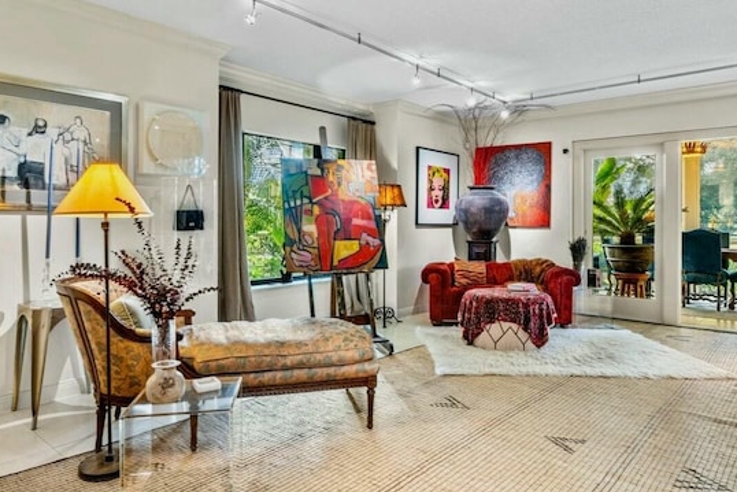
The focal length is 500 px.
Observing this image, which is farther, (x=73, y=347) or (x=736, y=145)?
(x=736, y=145)

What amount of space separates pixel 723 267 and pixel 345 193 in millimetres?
5672

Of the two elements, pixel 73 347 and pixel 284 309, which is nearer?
pixel 73 347

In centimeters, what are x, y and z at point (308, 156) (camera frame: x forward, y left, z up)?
(559, 67, 101)

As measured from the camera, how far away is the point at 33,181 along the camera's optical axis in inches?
130

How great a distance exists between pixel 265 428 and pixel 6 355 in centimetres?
174

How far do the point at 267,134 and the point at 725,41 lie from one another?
4.21 metres

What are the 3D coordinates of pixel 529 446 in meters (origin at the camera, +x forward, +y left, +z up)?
(2.69, -0.87, -1.07)

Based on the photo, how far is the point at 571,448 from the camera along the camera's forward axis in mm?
2652

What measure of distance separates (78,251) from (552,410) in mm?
3349

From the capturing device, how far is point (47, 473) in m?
2.47

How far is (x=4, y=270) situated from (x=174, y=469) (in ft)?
5.85

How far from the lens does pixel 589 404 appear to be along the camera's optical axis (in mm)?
3276

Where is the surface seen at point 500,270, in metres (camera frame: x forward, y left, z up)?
(6.07, -1.63, -0.30)

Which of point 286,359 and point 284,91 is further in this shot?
point 284,91

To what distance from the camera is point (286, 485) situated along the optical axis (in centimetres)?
231

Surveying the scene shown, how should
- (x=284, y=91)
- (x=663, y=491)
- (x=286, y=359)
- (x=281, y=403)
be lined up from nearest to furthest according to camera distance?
(x=663, y=491) → (x=286, y=359) → (x=281, y=403) → (x=284, y=91)

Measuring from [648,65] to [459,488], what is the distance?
14.2 feet

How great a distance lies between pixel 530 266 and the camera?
6056 millimetres

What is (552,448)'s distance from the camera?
2653 millimetres

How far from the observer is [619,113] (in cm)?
597

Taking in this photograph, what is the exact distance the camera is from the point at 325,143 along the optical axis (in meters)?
4.90

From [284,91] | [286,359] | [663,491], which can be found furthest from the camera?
[284,91]
